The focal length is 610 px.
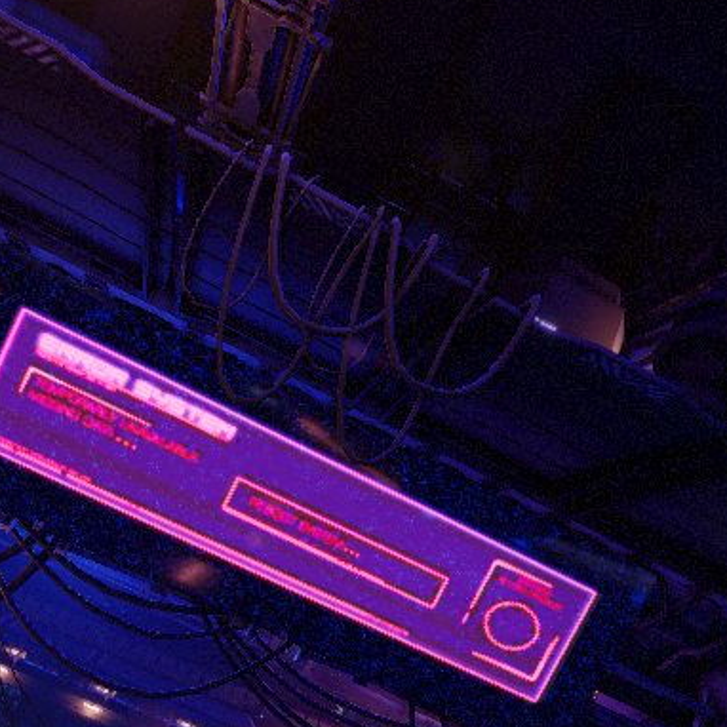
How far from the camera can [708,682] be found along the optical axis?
14276mm

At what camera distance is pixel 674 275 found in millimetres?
51504

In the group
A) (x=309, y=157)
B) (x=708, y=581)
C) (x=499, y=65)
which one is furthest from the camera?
(x=499, y=65)

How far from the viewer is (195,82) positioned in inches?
2698

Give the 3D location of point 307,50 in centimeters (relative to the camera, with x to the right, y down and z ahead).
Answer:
(-158, -788, 1715)

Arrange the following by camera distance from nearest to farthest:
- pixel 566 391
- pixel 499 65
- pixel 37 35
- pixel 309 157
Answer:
pixel 37 35, pixel 566 391, pixel 309 157, pixel 499 65

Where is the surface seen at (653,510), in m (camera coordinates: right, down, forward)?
(5.38, 2.86, 11.76)

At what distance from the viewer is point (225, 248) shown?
31.1ft

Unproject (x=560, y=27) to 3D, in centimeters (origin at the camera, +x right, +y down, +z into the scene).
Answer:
(1811, -3098, 6620)

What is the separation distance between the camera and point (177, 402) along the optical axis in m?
10.8

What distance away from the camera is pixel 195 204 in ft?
27.5

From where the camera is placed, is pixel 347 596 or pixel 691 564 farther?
pixel 691 564

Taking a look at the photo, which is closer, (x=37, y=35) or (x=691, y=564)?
(x=37, y=35)

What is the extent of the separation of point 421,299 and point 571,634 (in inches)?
310

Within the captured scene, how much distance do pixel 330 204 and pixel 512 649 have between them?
928cm

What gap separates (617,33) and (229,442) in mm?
67567

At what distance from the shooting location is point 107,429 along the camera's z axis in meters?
10.5

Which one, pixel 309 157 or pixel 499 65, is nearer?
pixel 309 157

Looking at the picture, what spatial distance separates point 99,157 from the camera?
28.3 feet

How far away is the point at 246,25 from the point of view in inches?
674

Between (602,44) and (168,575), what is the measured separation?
6981cm

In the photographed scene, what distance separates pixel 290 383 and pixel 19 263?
5.23m

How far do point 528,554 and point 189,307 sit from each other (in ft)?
26.2
